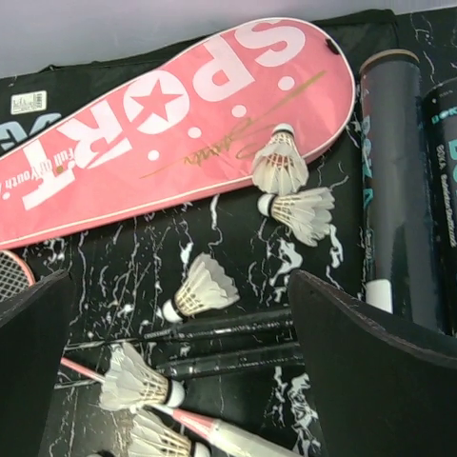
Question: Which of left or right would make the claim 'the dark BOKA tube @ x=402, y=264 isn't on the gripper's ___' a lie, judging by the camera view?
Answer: Right

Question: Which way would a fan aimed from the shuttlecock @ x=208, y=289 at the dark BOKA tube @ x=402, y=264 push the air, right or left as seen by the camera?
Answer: Right

